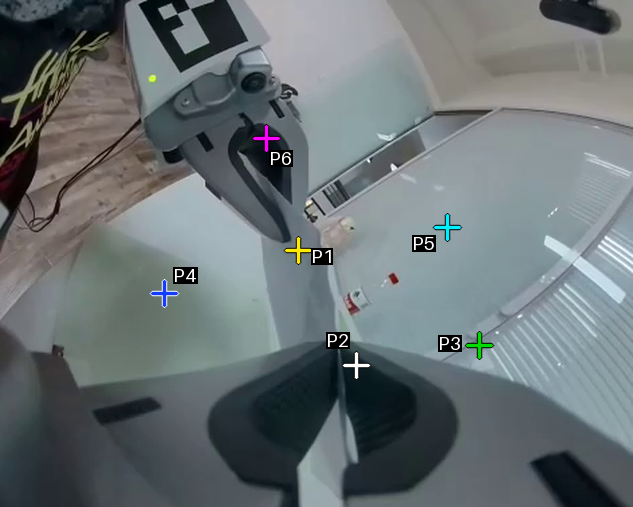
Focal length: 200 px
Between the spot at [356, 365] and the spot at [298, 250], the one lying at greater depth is the spot at [298, 250].
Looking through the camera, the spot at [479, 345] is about 14.6 inches away.
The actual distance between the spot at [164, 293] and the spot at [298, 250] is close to 7.1 inches.
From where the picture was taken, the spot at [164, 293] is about 8.2 inches away.
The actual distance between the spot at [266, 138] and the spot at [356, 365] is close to 6.6 inches.
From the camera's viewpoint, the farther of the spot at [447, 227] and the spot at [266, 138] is the spot at [447, 227].
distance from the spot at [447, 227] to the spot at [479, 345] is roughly 17.4 inches
